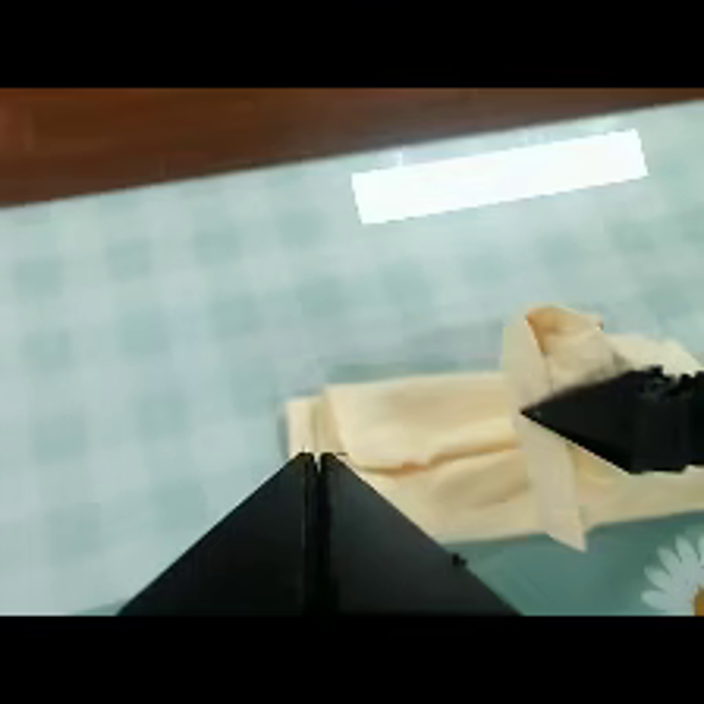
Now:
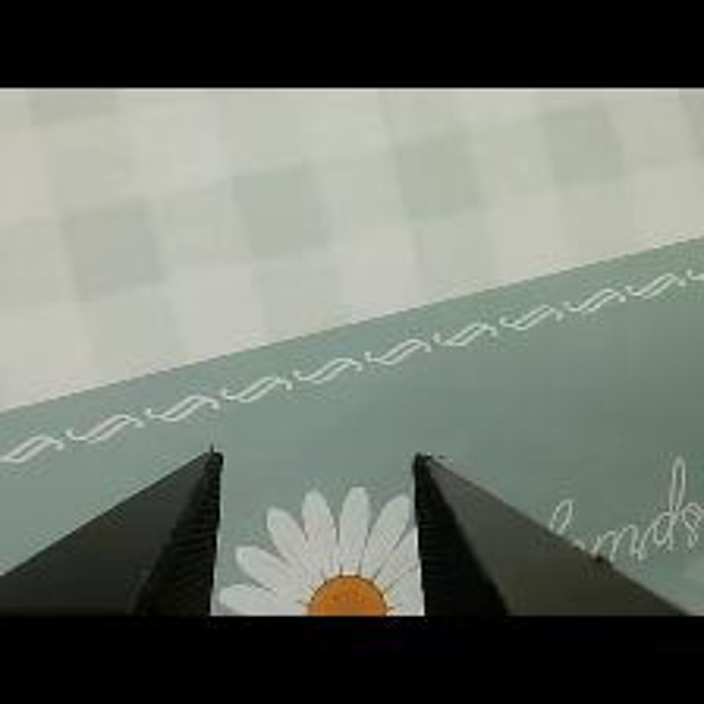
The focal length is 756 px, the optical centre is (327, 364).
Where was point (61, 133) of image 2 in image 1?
[152, 450]
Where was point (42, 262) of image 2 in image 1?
[139, 524]
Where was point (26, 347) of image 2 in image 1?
[127, 576]
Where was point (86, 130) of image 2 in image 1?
[166, 447]
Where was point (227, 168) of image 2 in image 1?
[248, 463]
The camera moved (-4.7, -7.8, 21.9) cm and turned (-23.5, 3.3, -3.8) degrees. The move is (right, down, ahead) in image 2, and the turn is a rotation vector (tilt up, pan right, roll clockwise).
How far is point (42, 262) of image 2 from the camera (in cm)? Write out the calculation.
In image 1: (139, 524)
Lens distortion: small
Without the rotation = (139, 524) rotated by (23.5, -3.3, 3.8) degrees = (91, 195)
Shift in y = 195 − 262 = -67 px
Pixels from centre = 195 − 364 = -169 px
Depth = (focal length × move down − pixels from centre × move ahead) ÷ shift = (756 × (-7.8) − (-169) × 21.9) ÷ (-67) = (-5896.8 − (-3701.1)) ÷ (-67) = -2195.7 ÷ (-67) = 32.8 cm
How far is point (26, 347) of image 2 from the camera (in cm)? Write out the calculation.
In image 1: (127, 576)
Lens distortion: small
Without the rotation = (127, 576) rotated by (23.5, -3.3, 3.8) degrees = (82, 246)
Shift in y = 246 − 347 = -101 px
Pixels from centre = 246 − 364 = -118 px
Depth = (focal length × move down − pixels from centre × move ahead) ÷ shift = (756 × (-7.8) − (-118) × 21.9) ÷ (-101) = (-5896.8 − (-2584.2)) ÷ (-101) = -3312.6 ÷ (-101) = 32.8 cm
